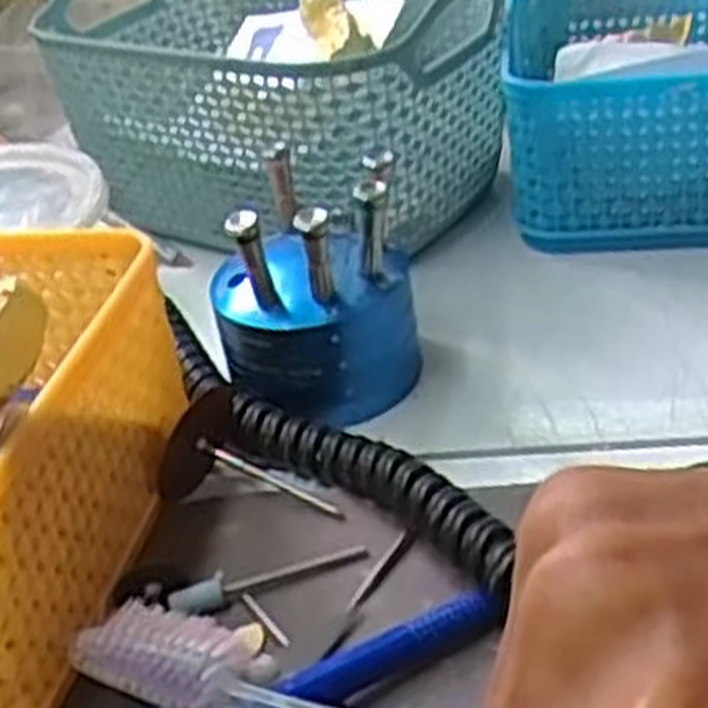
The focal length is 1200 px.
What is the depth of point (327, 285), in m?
0.326
